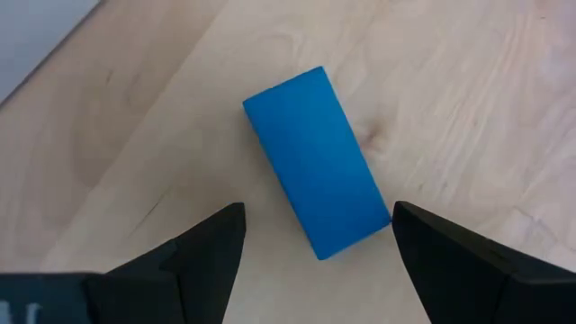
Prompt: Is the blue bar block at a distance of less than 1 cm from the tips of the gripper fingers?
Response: no

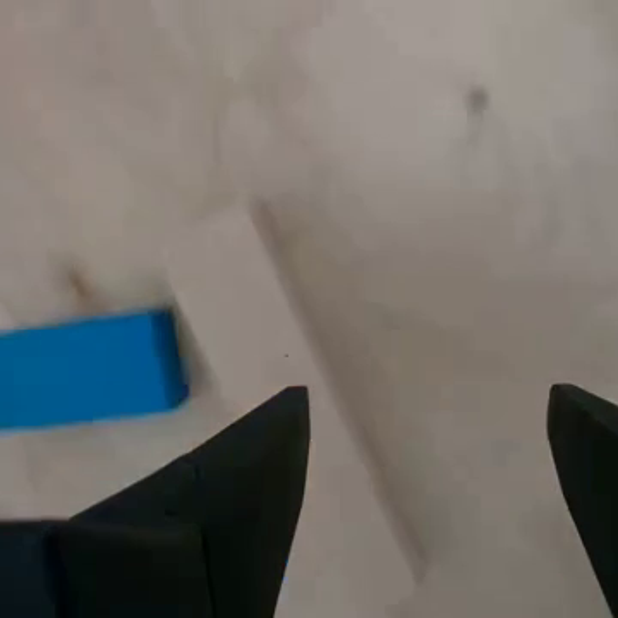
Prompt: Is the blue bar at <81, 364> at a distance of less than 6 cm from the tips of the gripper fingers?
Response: no

